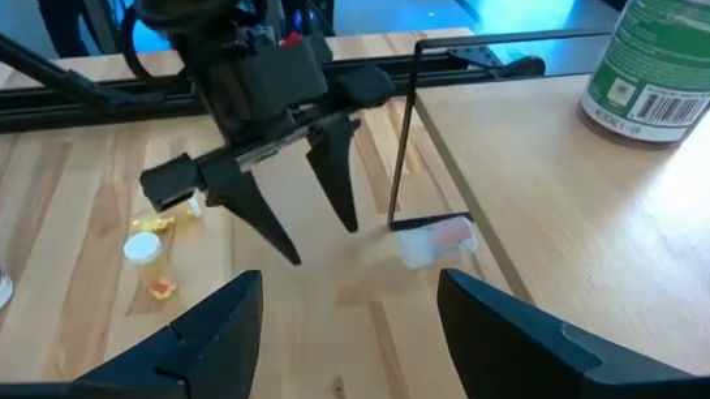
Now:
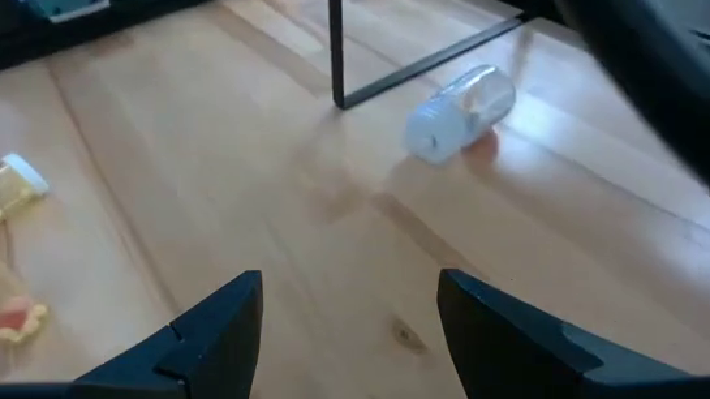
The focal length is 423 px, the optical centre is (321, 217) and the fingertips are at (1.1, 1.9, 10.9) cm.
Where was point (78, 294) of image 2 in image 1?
[194, 286]
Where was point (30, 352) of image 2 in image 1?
[163, 307]
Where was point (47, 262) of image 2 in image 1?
[185, 260]
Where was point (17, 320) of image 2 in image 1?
[163, 289]
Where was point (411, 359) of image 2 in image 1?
out of view
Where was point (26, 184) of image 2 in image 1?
[191, 208]
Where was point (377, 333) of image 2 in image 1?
[325, 382]
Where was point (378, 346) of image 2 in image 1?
[322, 395]
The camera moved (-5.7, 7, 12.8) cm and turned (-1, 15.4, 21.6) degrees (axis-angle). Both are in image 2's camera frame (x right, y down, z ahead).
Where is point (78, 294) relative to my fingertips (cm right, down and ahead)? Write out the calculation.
Same point in image 1: (194, 286)
Lens distortion: small
Without the rotation = (194, 286) rotated by (1, -15.4, -21.6) degrees = (99, 356)
Shift in y = 356 - 294 = 62 px
Pixels from centre = 356 - 217 = 139 px
Depth = (focal length * move down - pixels from centre * move ahead) / shift = (423 * 7 - 139 * 12.8) / 62 = (2961 - 1779.2) / 62 = 1181.8 / 62 = 19.1 cm
Right of the camera = (x - centre x) * depth / focal length = (78 - 321) * 19.1 / 423 = -11.0 cm
Down from the camera = (y - centre y) * depth / focal length = (294 - 217) * 19.1 / 423 = 3.5 cm
Offset = (right, down, depth) - fingertips = (-11.0, 3.5, 19.1) - (1.1, 1.9, 10.9) = (-12.1, 1.6, 8.2) cm
Is that point where the fingertips would close? no
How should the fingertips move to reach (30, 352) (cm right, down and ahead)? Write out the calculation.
Same point in image 1: (163, 307)
Lens distortion: too large to triangulate
Depth ≈ 18.1 cm
Right of the camera ≈ -12.6 cm
Down from the camera ≈ 5.9 cm
Offset = (right, down, depth) - fingertips = (-12.6, 5.9, 18.1) - (1.1, 1.9, 10.9) = (-13.7, 4.0, 7.2) cm
Is that point where the fingertips would close? no
